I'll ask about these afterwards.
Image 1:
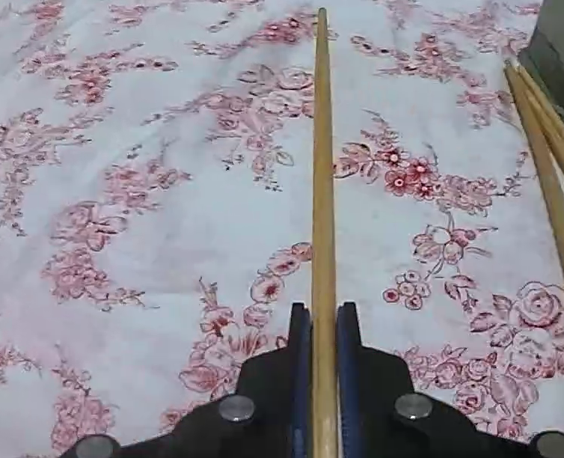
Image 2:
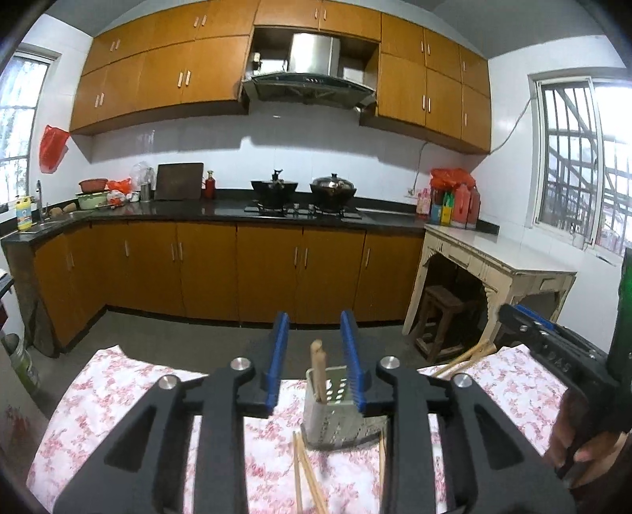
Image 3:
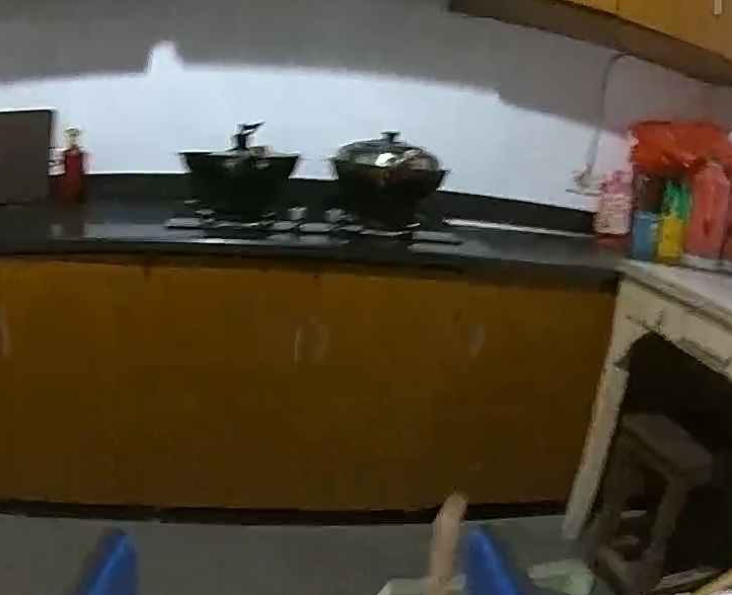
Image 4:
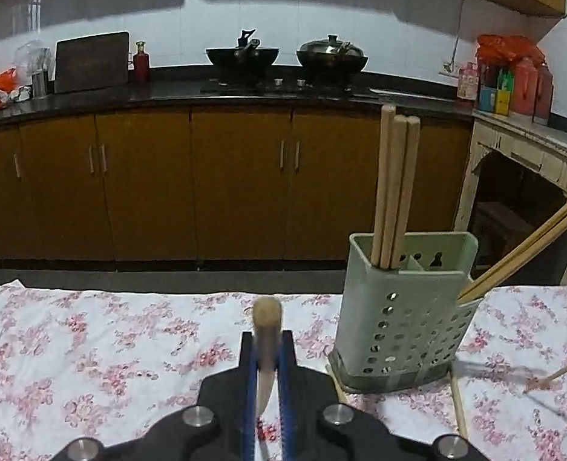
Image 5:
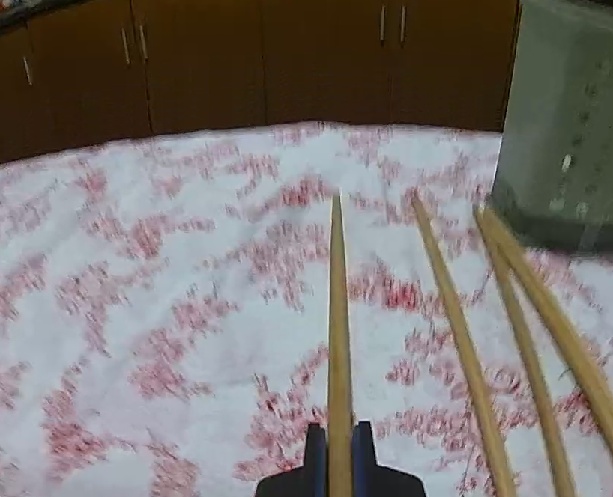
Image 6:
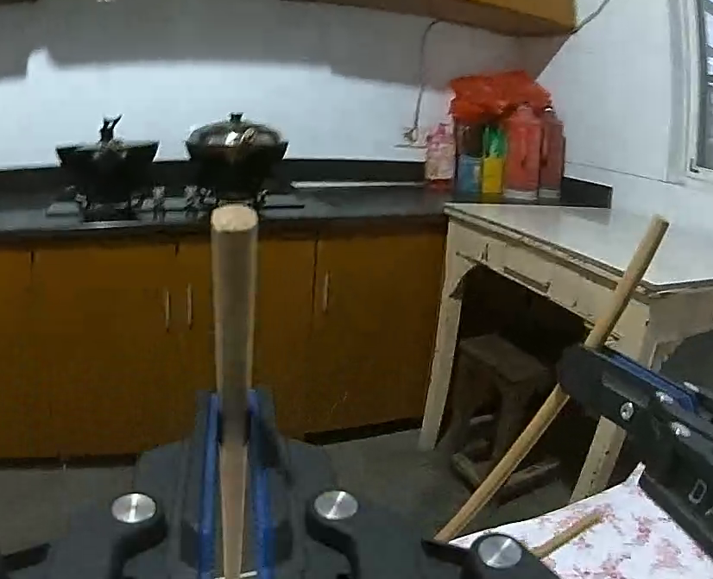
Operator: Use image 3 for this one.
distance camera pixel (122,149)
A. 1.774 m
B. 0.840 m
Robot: A
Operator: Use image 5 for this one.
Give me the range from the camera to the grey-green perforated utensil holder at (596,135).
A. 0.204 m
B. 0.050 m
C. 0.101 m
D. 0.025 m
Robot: A
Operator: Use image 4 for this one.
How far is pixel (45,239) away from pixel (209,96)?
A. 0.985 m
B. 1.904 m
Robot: A
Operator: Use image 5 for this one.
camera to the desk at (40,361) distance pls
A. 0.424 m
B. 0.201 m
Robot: B
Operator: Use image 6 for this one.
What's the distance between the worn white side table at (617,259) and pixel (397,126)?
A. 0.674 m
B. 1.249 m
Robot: B
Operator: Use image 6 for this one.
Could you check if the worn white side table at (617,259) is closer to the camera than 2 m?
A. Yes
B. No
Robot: A
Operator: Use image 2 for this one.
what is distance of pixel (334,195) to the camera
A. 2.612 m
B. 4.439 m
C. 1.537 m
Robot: C
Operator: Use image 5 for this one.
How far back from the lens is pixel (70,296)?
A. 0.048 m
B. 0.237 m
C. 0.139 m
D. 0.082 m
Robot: B
